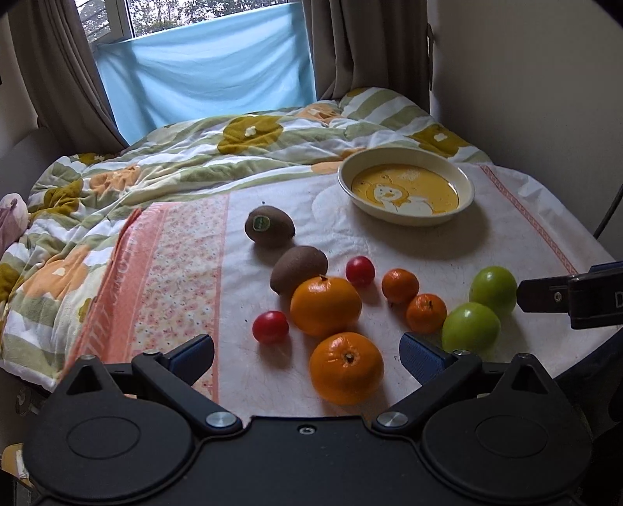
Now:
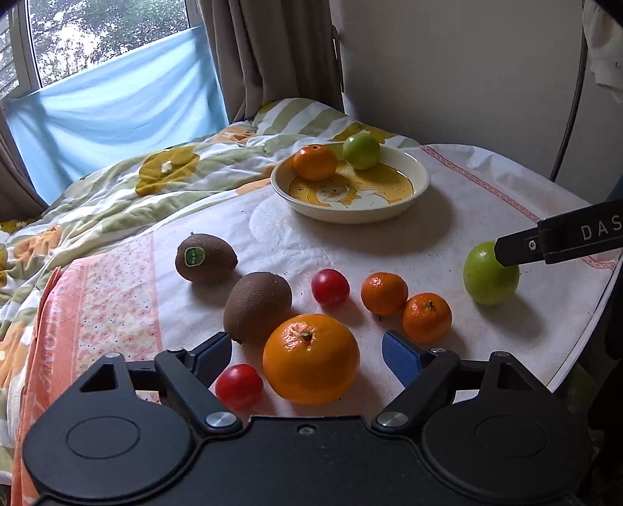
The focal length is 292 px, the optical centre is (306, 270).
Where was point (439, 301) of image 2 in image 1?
[439, 303]
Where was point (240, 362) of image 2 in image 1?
[275, 308]
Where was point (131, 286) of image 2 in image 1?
[203, 235]
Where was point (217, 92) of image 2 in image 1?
[308, 68]
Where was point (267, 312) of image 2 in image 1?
[306, 277]
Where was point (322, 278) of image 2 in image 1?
[355, 263]
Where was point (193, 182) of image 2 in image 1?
[273, 151]
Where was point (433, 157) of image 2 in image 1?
[488, 178]
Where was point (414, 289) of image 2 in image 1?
[426, 289]
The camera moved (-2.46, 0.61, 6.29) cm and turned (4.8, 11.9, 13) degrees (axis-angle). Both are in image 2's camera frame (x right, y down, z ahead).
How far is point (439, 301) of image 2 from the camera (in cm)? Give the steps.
Same point in image 1: (439, 303)
Lens distortion: too large to triangulate
Estimated depth ~ 19.8 cm
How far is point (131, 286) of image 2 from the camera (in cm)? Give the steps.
Same point in image 1: (203, 235)
Lens distortion: too large to triangulate
Estimated depth ~ 28.8 cm
